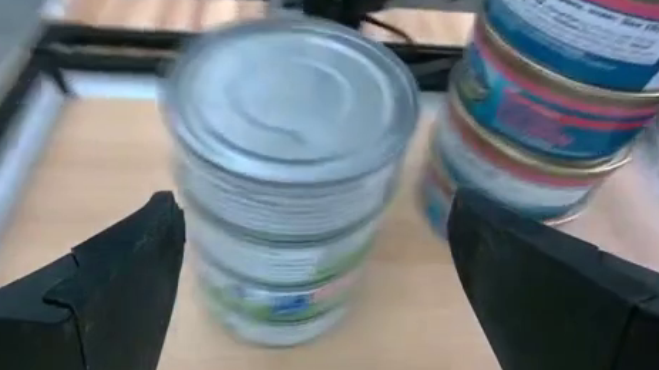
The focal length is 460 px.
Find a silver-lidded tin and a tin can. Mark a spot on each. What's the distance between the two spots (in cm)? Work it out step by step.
Silver-lidded tin: at (292, 94), depth ≈ 14.8 cm
Tin can: at (568, 118), depth ≈ 17.5 cm
Gap across the image ≈ 10.7 cm
Depth gap = 17.5 - 14.8 = 2.7 cm
Total distance = √(gap across the image² + depth gap²) = √(10.7² + 2.7²) = 11.0 cm
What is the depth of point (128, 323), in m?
0.07
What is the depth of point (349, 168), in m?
0.13
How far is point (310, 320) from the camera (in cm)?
19.4
